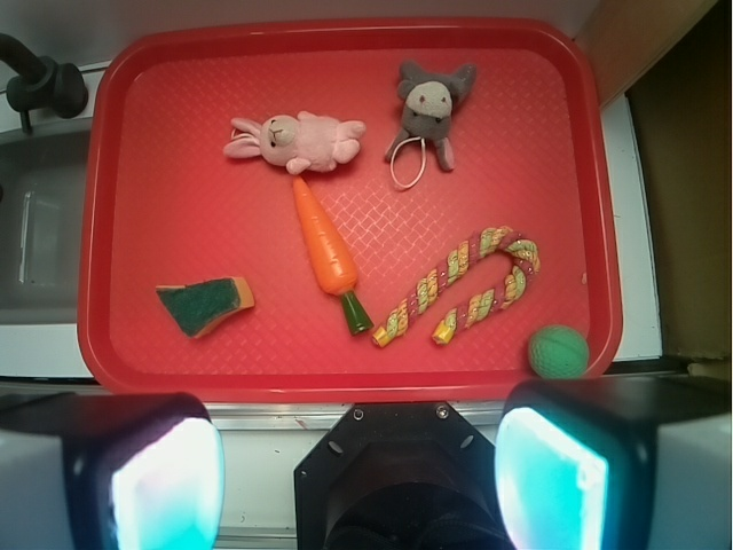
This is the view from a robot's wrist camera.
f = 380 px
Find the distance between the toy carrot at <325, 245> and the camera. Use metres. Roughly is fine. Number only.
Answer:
0.28
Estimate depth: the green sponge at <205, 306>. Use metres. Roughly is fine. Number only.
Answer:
0.27
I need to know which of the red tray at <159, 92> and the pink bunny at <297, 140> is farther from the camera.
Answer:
red tray
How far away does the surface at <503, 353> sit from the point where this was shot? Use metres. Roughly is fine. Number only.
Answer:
0.29
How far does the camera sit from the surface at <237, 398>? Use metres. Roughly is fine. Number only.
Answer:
0.28
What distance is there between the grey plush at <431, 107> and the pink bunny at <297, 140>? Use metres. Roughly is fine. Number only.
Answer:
0.10
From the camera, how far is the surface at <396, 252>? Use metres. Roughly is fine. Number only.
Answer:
0.30
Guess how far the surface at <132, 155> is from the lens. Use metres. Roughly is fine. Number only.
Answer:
0.32
